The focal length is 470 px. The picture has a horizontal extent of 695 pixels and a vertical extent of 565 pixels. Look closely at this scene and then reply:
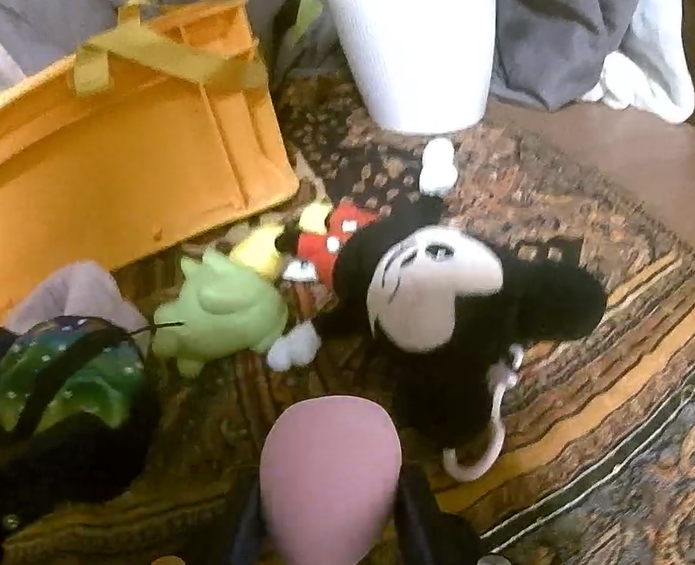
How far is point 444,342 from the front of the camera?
155 millimetres

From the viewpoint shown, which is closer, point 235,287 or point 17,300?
point 235,287

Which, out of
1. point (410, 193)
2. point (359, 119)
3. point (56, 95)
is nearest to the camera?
point (56, 95)

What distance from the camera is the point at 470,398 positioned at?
15.0 centimetres

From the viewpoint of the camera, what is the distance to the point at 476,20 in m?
0.312

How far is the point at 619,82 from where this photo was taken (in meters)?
0.384

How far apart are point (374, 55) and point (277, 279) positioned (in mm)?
208

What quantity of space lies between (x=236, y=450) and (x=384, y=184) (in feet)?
0.674

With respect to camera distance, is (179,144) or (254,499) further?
(179,144)

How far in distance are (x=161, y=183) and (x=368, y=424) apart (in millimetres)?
229

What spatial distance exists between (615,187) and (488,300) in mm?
201

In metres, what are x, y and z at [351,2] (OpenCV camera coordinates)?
(0.005, -0.213, 0.308)

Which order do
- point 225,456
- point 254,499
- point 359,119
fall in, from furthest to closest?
1. point 359,119
2. point 225,456
3. point 254,499

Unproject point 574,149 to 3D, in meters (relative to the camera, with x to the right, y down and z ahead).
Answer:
(0.177, -0.110, 0.329)

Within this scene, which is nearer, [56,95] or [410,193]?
[56,95]

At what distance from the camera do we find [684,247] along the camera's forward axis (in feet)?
0.751

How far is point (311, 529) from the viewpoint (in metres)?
0.094

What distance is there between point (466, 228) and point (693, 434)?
16.6 centimetres

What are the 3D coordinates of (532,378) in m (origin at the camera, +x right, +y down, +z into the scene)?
(0.077, 0.038, 0.182)

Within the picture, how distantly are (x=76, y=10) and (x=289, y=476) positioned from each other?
0.487m

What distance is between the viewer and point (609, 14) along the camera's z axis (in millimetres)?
334

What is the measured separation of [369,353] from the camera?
20.7cm

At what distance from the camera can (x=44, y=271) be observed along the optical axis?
27.6 cm
